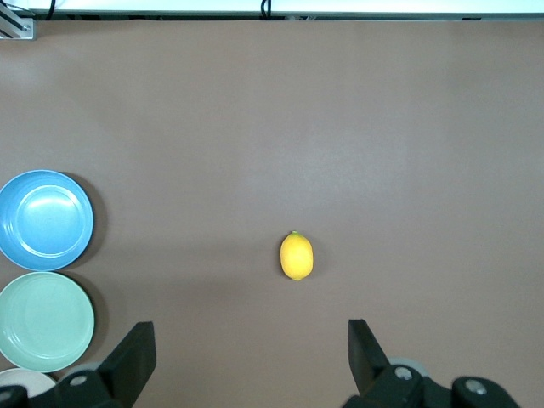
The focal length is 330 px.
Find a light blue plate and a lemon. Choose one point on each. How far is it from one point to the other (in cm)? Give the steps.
Light blue plate: at (46, 210), depth: about 65.0 cm
Lemon: at (295, 251), depth: about 59.8 cm
Difference in the image plane: about 49.9 cm
Depth difference = 65.0 - 59.8 = 5.2 cm
Straight-line distance = sqrt(difference in the image plane^2 + depth difference^2) = sqrt(49.9^2 + 5.2^2) = 50.2 cm
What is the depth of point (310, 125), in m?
0.652
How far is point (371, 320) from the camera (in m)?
0.658
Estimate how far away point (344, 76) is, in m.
0.650
